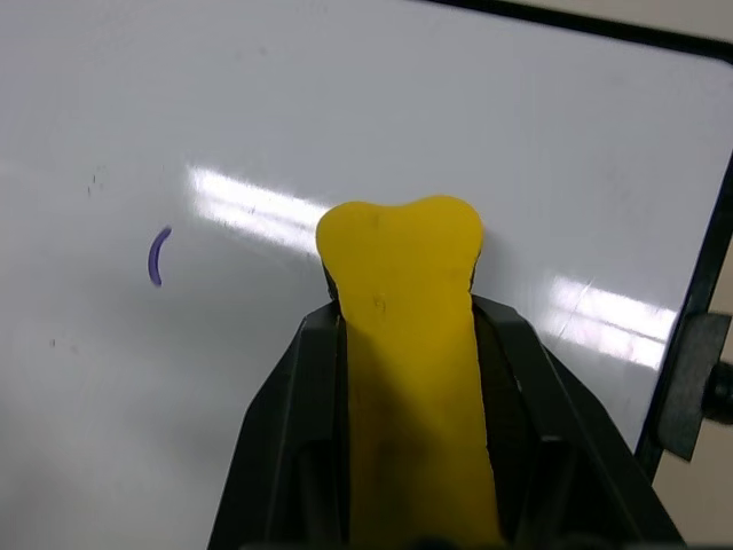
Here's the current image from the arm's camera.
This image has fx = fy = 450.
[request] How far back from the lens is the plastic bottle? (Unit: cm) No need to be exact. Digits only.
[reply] Not in frame.
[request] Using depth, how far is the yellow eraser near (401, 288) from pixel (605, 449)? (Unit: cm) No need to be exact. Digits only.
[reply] 4
